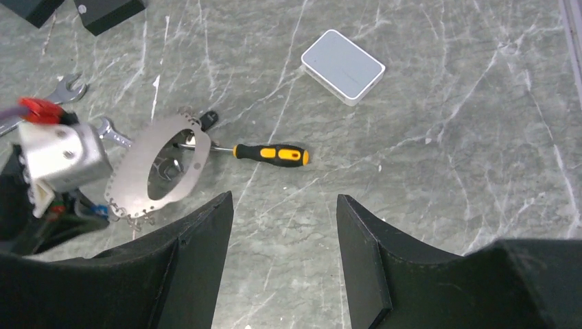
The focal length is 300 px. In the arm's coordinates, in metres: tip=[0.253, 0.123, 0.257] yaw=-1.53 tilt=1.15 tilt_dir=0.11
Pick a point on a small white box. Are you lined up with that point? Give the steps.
Small white box: pixel (340, 65)
Spot straight below the gripper: (322, 228)
Gap right in the image: about 0.032 m
Gap up in the image: about 0.221 m
Image right, in the arm's axes = (cos(yaw), sin(yaw)) = (cos(-1.53), sin(-1.53)) = (0.041, -0.999)
Image up, in the arm's axes = (-sin(yaw), cos(yaw)) = (0.999, 0.041)
Move = gap right * image right + gap up * image up = 0.032 * (0.041, -0.999) + 0.221 * (0.999, 0.041) = (0.222, -0.023) m
New position = tip + move = (0.253, 0.123) + (0.222, -0.023) = (0.475, 0.100) m
Length of the move = sqrt(0.222^2 + (-0.023)^2) = 0.223 m
Lined up (within 0.02 m)? 0.223 >= 0.02, so no
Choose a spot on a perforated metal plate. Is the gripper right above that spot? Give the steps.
Perforated metal plate: pixel (132, 203)
Spot straight below the gripper: (322, 228)
Gap right in the image: about -0.239 m
Gap up in the image: about 0.029 m
Image right, in the arm's axes = (cos(yaw), sin(yaw)) = (cos(-1.53), sin(-1.53)) = (0.041, -0.999)
Image up, in the arm's axes = (-sin(yaw), cos(yaw)) = (0.999, 0.041)
Move = gap right * image right + gap up * image up = -0.239 * (0.041, -0.999) + 0.029 * (0.999, 0.041) = (0.019, 0.240) m
New position = tip + move = (0.253, 0.123) + (0.019, 0.240) = (0.272, 0.363) m
Length of the move = sqrt(0.019^2 + 0.240^2) = 0.241 m
Lined up (within 0.02 m)? 0.241 >= 0.02, so no
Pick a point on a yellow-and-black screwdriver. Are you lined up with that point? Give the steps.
Yellow-and-black screwdriver: pixel (279, 154)
Spot straight below the gripper: (322, 228)
Gap right in the image: about -0.051 m
Gap up in the image: about 0.094 m
Image right, in the arm's axes = (cos(yaw), sin(yaw)) = (cos(-1.53), sin(-1.53)) = (0.041, -0.999)
Image up, in the arm's axes = (-sin(yaw), cos(yaw)) = (0.999, 0.041)
Move = gap right * image right + gap up * image up = -0.051 * (0.041, -0.999) + 0.094 * (0.999, 0.041) = (0.092, 0.055) m
New position = tip + move = (0.253, 0.123) + (0.092, 0.055) = (0.345, 0.178) m
Length of the move = sqrt(0.092^2 + 0.055^2) = 0.107 m
Lined up (within 0.02 m)? 0.107 >= 0.02, so no
